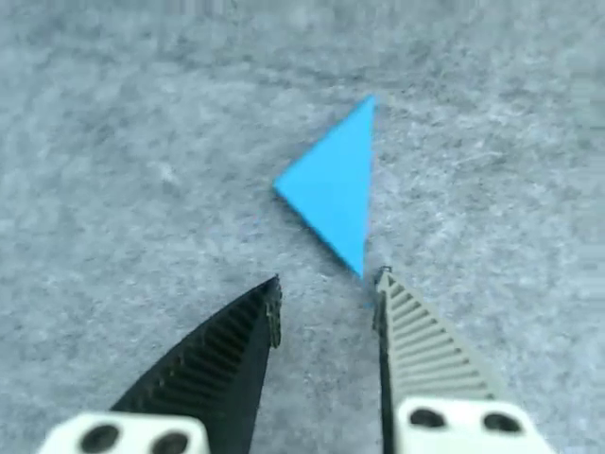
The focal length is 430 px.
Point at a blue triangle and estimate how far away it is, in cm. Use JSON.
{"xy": [333, 184], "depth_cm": 11.1}
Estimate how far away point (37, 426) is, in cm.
14.9
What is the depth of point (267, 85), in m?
0.108
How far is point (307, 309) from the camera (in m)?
0.127
